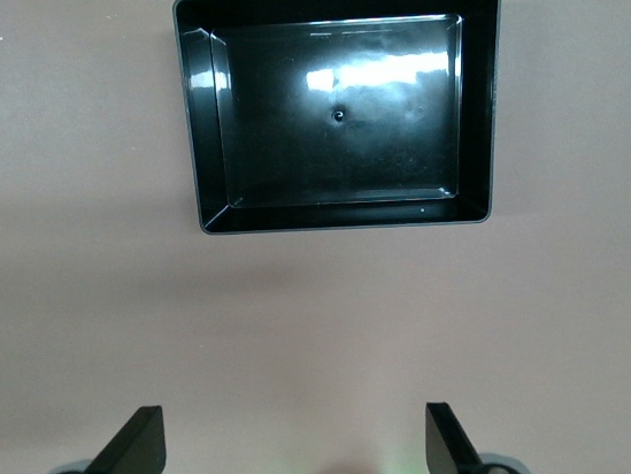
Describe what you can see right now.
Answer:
A black, rectangular open container with a shiny bottom sits at the top of the view on a plain, pale surface. Two dark gripper fingers show at the bottom edge, with nothing between them but the bare surface.
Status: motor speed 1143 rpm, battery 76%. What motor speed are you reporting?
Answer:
1143 rpm
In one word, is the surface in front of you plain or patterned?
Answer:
Plain
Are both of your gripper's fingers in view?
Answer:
Yes, both fingers are in view at the bottom edge.
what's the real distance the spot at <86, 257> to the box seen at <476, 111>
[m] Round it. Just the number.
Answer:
0.54
